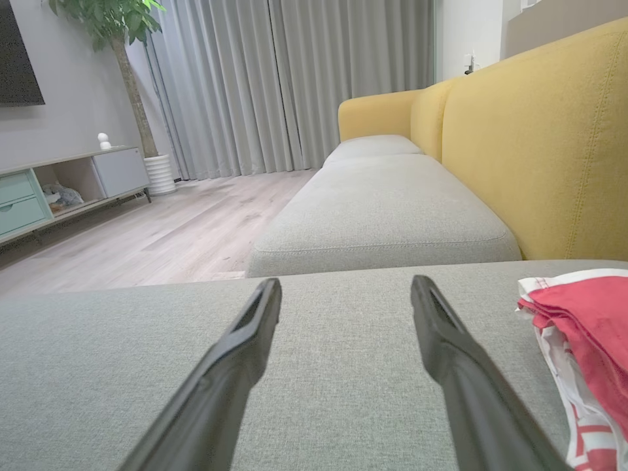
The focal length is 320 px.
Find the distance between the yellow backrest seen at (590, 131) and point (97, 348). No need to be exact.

691 millimetres.

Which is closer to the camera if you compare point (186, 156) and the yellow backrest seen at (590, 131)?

The yellow backrest seen at (590, 131).

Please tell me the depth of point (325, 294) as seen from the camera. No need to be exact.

377 millimetres.

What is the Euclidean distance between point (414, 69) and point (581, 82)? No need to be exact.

3210 millimetres.

